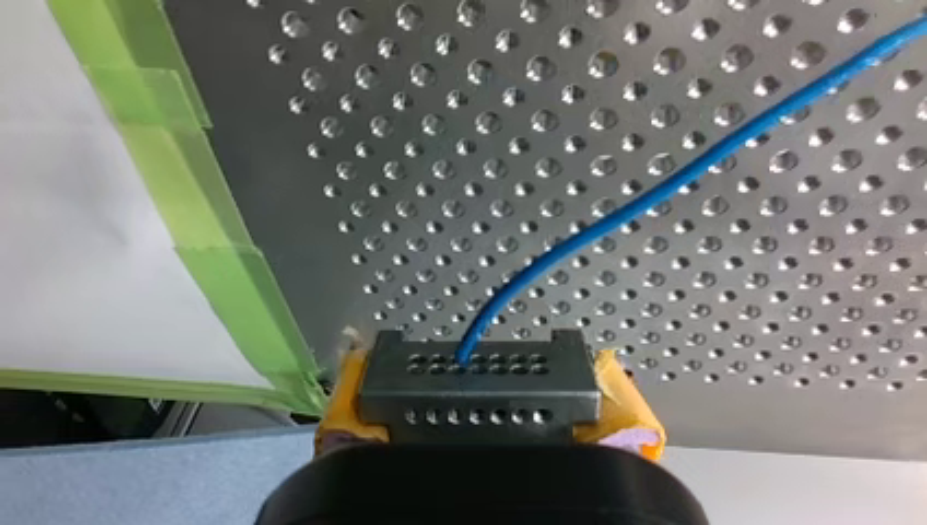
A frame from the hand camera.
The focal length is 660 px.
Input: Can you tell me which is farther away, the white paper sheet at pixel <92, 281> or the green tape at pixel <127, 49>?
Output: the white paper sheet
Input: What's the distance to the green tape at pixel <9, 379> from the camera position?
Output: 46.7 cm
